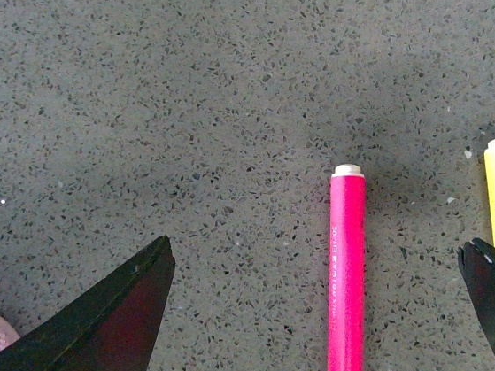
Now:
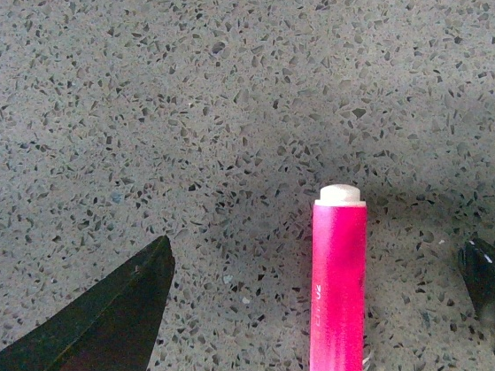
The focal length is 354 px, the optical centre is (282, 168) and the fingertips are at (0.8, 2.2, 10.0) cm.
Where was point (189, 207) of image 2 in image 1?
[247, 182]
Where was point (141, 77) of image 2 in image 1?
[214, 96]
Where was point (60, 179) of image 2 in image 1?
[157, 164]
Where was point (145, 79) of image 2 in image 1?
[217, 97]
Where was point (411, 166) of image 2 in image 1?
[392, 154]
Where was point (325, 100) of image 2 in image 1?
[337, 112]
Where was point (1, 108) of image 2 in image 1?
[116, 117]
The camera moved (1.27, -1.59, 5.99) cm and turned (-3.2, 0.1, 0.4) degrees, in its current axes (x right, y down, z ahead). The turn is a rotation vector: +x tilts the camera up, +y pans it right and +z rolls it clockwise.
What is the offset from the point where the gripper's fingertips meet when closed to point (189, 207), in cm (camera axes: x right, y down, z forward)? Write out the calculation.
Same point in image 1: (247, 182)
Lens distortion: small
Corrected for the turn = (247, 182) rotated by (3.2, -0.1, -0.4) degrees = (246, 162)
Disparity in x = 246 − 189 = 57 px
Pixels from centre = 246 − 282 = -36 px
Depth = (focal length × move right − pixels from centre × move ahead) / disparity = (354 × 1.27 − (-36) × 5.99) / 57 = (449.58 − (-215.64)) / 57 = 665.22 / 57 = 11.7 cm
Right of the camera = (x − centre x) × depth / focal length = (189 − 282) × 11.7 / 354 = -3.1 cm
Down from the camera = (y − centre y) × depth / focal length = (207 − 168) × 11.7 / 354 = 1.3 cm
From the fingertips = (right, down, depth) − fingertips = (-3.1, 1.3, 11.7) − (0.8, 2.2, 10.0) = (-3.9, -0.9, 1.7) cm
Is that point where the fingertips would close? no
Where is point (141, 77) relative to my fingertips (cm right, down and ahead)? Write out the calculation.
Same point in image 1: (214, 96)
Lens distortion: small
Corrected for the turn = (214, 96) rotated by (3.2, -0.1, -0.4) degrees = (212, 76)
Disparity in x = 212 − 141 = 71 px
Pixels from centre = 212 − 282 = -70 px
Depth = (focal length × move right − pixels from centre × move ahead) / disparity = (354 × 1.27 − (-70) × 5.99) / 71 = (449.58 − (-419.3)) / 71 = 868.88 / 71 = 12.2 cm
Right of the camera = (x − centre x) × depth / focal length = (141 − 282) × 12.2 / 354 = -4.9 cm
Down from the camera = (y − centre y) × depth / focal length = (77 − 168) × 12.2 / 354 = -3.1 cm
From the fingertips = (right, down, depth) − fingertips = (-4.9, -3.1, 12.2) − (0.8, 2.2, 10.0) = (-5.7, -5.3, 2.2) cm
Is that point where the fingertips would close? no
